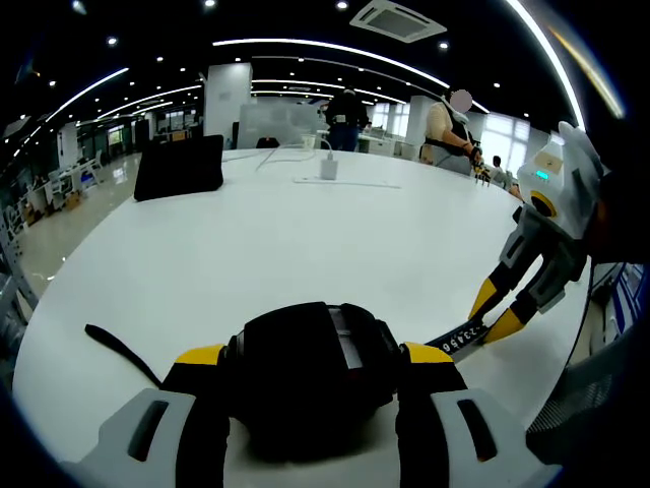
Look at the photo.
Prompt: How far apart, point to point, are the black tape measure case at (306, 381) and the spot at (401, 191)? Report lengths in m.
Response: 0.57 m

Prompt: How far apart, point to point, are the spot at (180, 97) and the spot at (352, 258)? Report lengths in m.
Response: 6.33 m

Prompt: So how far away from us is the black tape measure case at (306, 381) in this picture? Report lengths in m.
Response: 0.06 m

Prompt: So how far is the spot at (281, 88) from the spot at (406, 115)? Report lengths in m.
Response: 3.67 m

